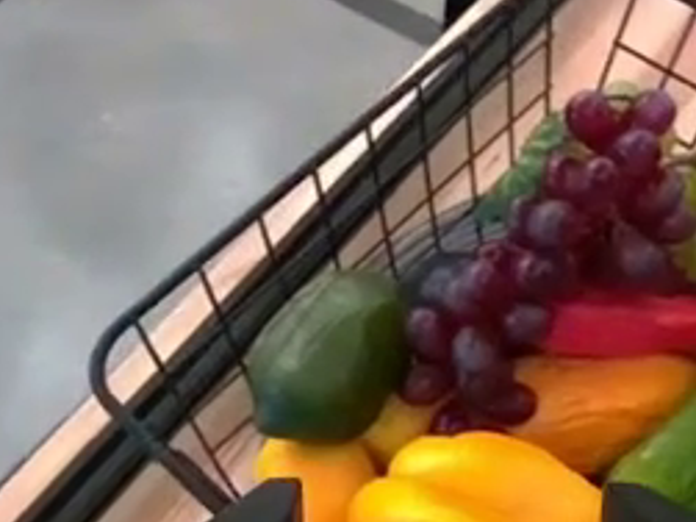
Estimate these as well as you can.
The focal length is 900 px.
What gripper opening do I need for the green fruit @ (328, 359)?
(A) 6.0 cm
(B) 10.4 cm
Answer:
(A)
